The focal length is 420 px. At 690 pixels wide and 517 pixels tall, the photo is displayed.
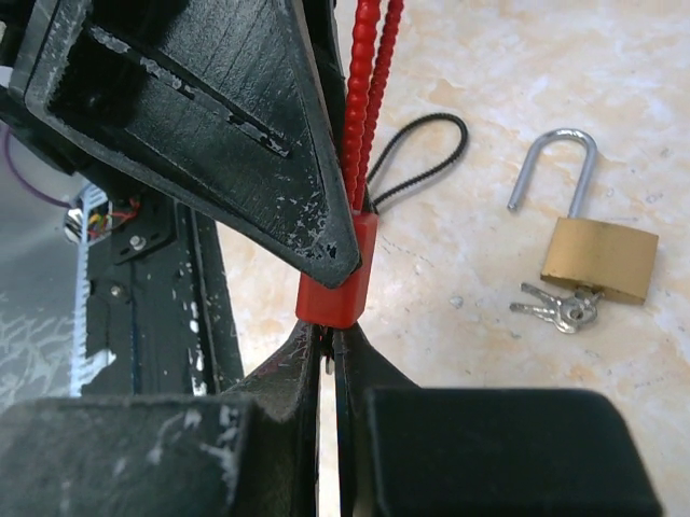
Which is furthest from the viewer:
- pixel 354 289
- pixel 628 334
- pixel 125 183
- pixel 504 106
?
pixel 125 183

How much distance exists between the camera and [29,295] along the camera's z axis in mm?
436

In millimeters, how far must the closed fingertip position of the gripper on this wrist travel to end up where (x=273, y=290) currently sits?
201

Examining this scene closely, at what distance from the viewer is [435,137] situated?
0.360m

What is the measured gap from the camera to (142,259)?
0.406m

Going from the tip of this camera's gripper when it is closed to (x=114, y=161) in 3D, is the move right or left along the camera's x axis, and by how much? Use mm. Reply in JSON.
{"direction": "left", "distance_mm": 50}

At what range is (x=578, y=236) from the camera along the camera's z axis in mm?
264

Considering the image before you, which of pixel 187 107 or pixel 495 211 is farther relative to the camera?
pixel 495 211

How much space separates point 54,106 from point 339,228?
0.227ft

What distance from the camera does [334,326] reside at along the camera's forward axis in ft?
0.387

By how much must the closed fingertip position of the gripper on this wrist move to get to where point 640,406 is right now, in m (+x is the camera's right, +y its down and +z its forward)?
(0.164, 0.058, 0.078)

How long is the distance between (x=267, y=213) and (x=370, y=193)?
0.834ft

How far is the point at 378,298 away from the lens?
30.8cm

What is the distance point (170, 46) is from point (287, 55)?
0.027 meters

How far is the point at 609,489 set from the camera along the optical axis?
0.098 feet

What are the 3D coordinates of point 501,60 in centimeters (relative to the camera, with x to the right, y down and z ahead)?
(14.1, -18.0, 37.5)

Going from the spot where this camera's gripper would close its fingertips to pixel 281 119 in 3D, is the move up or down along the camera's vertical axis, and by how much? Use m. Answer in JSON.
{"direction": "up", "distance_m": 0.054}

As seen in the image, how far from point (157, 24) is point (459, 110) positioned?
315 mm

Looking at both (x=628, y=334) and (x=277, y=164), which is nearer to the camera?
(x=277, y=164)

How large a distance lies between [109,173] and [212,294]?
16.1 centimetres

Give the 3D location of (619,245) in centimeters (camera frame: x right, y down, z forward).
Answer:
(16.6, -1.0, 25.3)

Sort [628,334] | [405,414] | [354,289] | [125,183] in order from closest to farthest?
[405,414]
[354,289]
[628,334]
[125,183]

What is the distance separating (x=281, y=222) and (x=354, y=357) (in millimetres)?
38

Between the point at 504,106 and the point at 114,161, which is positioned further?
the point at 504,106

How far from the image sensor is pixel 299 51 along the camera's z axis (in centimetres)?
9.1

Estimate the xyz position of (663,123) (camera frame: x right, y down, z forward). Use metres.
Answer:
(0.227, -0.099, 0.297)

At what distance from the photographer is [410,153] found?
1.184ft
